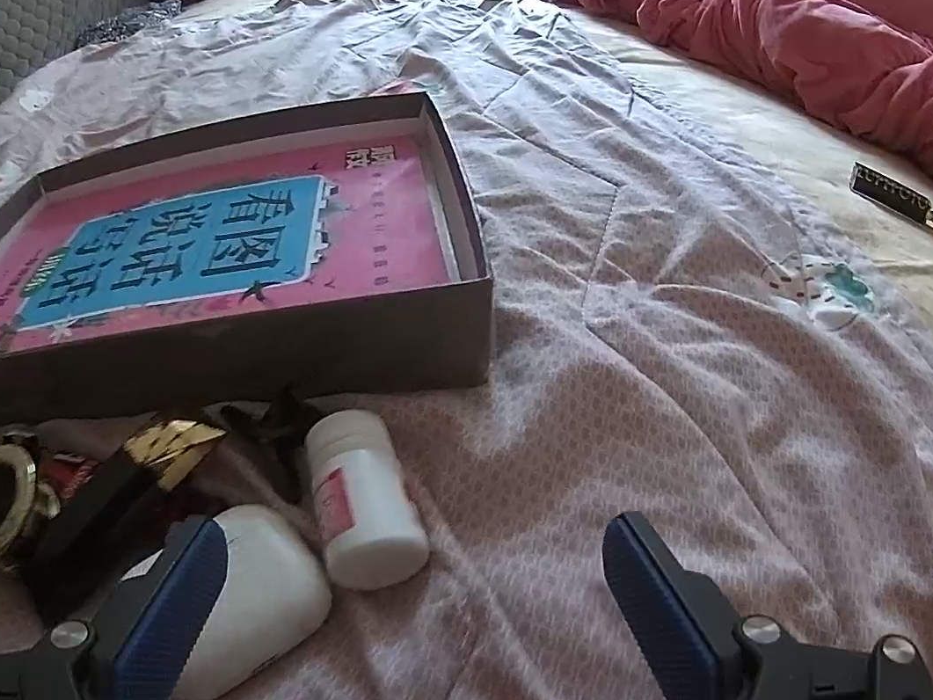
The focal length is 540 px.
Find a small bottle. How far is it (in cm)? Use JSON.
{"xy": [372, 534], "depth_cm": 12.7}
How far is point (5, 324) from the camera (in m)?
0.226
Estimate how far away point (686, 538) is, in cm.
13.7
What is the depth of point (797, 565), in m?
0.125
